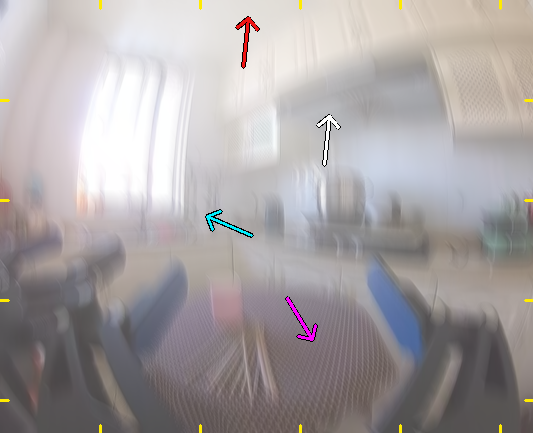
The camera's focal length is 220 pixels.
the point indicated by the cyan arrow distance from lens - 1962 millimeters
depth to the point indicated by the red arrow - 1145 millimeters
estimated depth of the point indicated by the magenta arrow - 454 millimeters
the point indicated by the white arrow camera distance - 1224 millimeters
